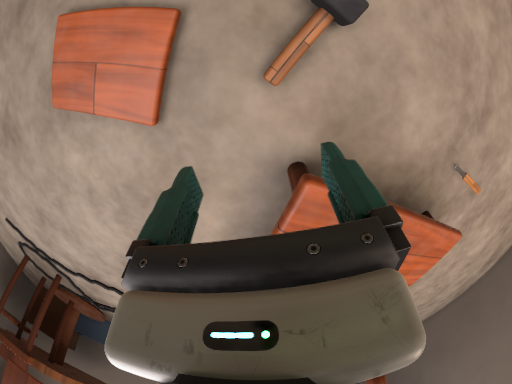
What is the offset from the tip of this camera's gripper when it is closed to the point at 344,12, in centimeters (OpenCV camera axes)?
(12.5, -23.9, 4.7)

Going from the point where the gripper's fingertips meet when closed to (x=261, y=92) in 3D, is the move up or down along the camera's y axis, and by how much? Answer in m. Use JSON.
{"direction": "up", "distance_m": 0.156}

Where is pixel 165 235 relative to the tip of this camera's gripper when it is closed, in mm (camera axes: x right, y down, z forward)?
(-47, 38, -57)

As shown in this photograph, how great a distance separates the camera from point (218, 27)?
0.26 m

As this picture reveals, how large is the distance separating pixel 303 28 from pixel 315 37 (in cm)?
2.3

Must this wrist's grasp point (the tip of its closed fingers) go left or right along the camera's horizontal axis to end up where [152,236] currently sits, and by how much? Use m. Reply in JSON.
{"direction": "left", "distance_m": 0.053}

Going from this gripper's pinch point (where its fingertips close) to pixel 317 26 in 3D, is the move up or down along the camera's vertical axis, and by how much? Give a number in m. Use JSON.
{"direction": "up", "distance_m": 0.238}

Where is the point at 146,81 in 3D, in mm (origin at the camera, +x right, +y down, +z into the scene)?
(-188, -190, 289)

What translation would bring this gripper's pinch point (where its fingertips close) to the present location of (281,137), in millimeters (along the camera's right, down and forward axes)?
(47, -87, 232)

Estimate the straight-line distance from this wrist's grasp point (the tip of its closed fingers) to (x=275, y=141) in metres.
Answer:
0.25

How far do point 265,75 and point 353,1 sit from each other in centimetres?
18.8

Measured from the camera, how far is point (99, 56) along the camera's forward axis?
24.7 cm

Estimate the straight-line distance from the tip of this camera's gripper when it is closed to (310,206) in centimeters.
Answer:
16.7

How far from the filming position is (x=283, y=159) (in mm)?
412

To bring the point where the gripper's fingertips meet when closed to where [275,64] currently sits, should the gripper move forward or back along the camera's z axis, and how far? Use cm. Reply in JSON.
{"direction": "forward", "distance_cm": 12.9}

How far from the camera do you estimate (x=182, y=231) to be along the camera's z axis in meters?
0.12

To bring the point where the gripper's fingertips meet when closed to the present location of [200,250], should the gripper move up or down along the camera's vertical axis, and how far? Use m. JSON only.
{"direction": "down", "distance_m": 0.037}

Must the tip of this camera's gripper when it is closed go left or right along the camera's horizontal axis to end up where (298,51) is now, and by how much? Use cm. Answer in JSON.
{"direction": "right", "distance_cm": 6.4}

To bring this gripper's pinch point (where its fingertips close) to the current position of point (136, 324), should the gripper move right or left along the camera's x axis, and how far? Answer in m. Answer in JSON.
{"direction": "left", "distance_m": 0.037}

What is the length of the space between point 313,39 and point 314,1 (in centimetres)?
6.7
